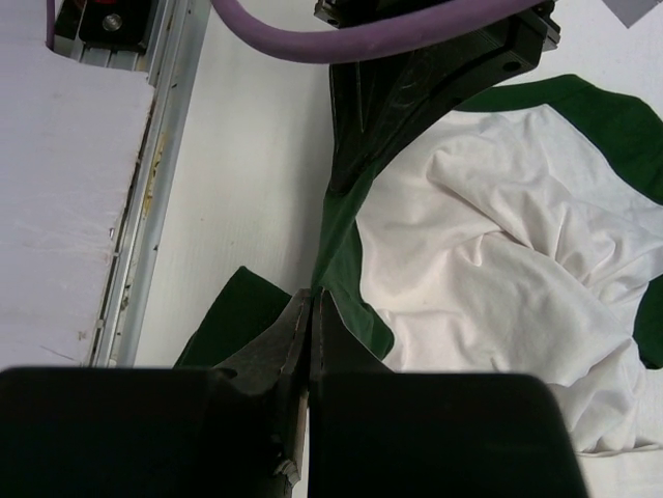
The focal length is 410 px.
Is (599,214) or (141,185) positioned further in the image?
(141,185)

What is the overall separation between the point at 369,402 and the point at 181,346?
368 millimetres

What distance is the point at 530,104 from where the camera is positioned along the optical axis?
40.0cm

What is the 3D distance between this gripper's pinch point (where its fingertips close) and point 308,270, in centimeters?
22.7

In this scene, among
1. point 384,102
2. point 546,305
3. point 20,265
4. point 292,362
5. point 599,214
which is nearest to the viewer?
point 292,362

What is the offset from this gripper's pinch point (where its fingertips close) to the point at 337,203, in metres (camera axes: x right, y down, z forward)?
(0.009, -0.046, 0.084)

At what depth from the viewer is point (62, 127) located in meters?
0.40

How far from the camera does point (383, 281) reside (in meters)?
0.37

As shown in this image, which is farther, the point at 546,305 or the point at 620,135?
the point at 620,135

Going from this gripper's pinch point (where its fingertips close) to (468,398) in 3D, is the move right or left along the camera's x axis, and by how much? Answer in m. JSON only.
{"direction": "right", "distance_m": 0.017}

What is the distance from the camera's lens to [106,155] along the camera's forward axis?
397 mm

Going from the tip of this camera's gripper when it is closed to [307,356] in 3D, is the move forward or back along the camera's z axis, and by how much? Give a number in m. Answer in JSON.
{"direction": "back", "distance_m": 0.055}

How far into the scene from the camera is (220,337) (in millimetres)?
139

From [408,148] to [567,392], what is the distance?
248mm

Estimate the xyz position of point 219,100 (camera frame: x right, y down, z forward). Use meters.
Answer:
(-0.115, -0.157, 0.410)

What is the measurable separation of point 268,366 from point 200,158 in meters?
0.36

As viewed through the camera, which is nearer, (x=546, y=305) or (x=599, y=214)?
(x=546, y=305)

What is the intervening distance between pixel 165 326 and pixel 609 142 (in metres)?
0.45

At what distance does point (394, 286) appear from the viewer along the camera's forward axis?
371 mm

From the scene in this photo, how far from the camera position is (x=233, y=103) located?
409 mm

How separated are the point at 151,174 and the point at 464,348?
333 millimetres

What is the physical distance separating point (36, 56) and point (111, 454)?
1.754 feet

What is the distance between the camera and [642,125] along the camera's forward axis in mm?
378

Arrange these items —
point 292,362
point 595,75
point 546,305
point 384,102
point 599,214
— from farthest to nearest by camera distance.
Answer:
1. point 595,75
2. point 599,214
3. point 546,305
4. point 384,102
5. point 292,362

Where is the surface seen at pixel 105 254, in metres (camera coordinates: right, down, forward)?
(-0.213, 0.000, 0.378)

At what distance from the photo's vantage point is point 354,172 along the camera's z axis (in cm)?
23.0

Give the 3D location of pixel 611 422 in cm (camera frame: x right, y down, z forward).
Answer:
(20.7, 12.4, 29.7)
